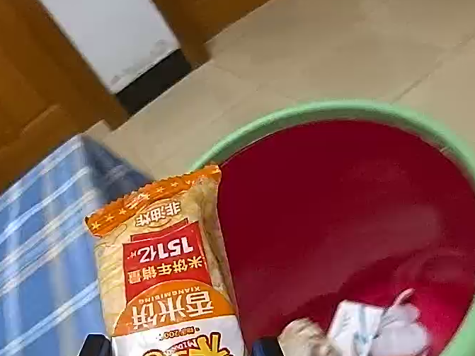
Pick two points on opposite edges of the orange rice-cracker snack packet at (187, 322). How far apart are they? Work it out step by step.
Actual size ≈ 3.7 cm
Opposite edges: (105, 329), (238, 319)
Apparent size = √((238 - 105)² + (329 - 319)²) = 133 px
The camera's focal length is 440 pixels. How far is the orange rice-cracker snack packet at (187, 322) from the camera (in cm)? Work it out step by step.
Depth = focal length × actual size / apparent size = 440 × 3.7 / 133 = 12.2 cm
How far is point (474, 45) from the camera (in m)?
1.02
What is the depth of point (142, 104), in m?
1.82
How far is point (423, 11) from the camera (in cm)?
125.9
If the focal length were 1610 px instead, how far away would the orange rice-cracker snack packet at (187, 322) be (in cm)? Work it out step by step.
Depth = focal length × actual size / apparent size = 1610 × 3.7 / 133 = 44.8 cm
